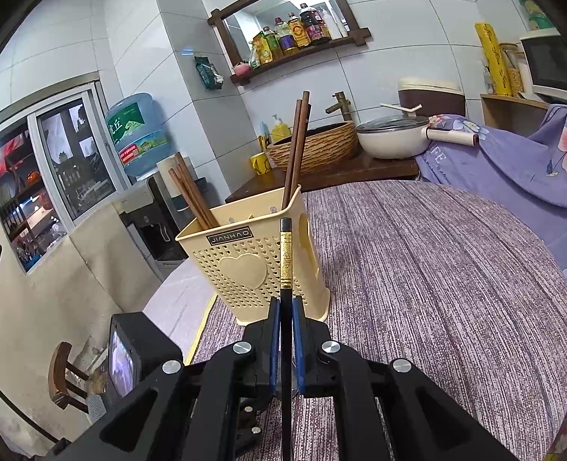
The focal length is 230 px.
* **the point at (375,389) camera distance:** 6.1 cm
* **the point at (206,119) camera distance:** 93.0 cm
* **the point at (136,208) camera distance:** 92.1 cm
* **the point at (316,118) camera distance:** 110.5 cm
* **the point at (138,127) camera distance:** 79.8 cm
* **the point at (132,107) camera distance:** 75.0 cm
